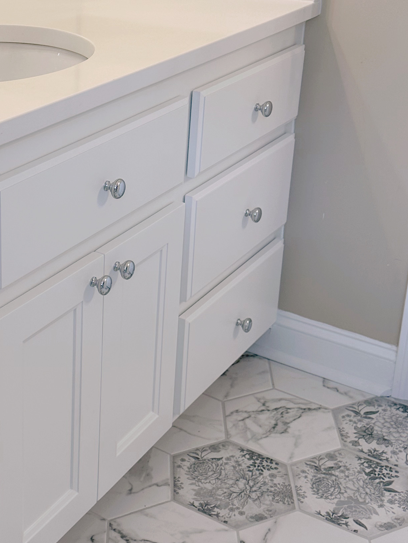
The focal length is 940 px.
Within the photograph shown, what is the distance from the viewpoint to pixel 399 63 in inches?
70.6

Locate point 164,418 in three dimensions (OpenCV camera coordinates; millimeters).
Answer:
(-71, 251, 1640)

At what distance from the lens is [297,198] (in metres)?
1.98

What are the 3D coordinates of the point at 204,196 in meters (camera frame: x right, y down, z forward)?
(0.00, -0.12, 1.54)

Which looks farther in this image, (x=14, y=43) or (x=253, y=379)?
(x=253, y=379)

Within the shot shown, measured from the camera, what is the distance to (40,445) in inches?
49.6

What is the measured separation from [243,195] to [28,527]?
714mm

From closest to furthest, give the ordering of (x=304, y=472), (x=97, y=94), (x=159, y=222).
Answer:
(x=97, y=94) < (x=159, y=222) < (x=304, y=472)

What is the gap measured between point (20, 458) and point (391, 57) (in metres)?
1.05

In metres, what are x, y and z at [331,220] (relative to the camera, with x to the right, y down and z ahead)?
(0.26, -0.11, 1.97)

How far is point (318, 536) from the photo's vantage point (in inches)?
64.4

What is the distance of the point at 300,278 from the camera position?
206cm

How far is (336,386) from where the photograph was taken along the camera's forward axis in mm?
2072

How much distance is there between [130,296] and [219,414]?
0.61m

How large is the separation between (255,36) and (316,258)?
0.60m

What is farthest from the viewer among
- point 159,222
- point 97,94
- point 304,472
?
point 304,472

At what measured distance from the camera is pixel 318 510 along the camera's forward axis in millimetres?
1694

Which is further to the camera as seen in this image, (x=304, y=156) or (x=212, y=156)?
(x=304, y=156)

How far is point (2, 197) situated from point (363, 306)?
3.69ft

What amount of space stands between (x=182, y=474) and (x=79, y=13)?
2.79 feet

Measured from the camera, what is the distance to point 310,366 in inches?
83.1

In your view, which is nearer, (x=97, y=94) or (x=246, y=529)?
(x=97, y=94)

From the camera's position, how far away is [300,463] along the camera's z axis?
5.96 ft
